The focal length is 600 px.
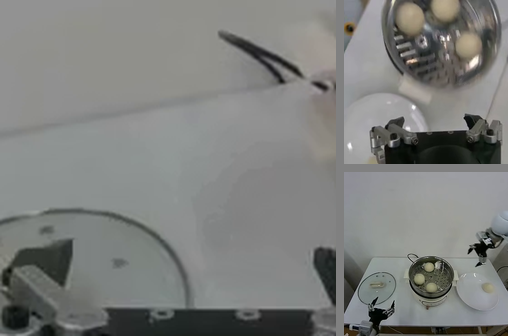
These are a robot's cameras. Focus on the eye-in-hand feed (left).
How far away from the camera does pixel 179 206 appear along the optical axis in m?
0.577

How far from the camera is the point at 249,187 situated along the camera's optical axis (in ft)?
1.908

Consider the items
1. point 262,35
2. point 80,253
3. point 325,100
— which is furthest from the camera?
point 262,35

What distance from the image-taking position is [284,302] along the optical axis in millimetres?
459

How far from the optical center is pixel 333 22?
1.224ft

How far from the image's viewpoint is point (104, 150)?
68.4 centimetres

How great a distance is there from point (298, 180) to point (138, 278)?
190 millimetres

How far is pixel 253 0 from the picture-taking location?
68.7 cm

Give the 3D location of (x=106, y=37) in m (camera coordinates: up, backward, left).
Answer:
(0.155, -0.699, 0.073)

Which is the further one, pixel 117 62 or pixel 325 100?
pixel 117 62

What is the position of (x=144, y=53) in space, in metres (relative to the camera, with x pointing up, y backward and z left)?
(0.139, -0.714, 0.029)

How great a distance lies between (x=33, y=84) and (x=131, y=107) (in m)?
0.125

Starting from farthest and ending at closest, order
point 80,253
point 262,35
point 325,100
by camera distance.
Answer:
point 262,35, point 80,253, point 325,100

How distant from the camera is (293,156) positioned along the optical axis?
614mm

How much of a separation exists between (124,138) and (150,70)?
0.312 feet

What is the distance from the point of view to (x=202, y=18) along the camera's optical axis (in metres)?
0.695

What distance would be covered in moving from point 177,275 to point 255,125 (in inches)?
9.59

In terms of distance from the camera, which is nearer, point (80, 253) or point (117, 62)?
point (80, 253)

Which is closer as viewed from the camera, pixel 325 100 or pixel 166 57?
pixel 325 100

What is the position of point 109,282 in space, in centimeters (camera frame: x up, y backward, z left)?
(-9.1, -49.2, 4.7)

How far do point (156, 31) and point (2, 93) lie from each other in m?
0.205

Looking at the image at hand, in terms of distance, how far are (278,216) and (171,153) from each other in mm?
163

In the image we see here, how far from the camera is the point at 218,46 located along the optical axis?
716 millimetres
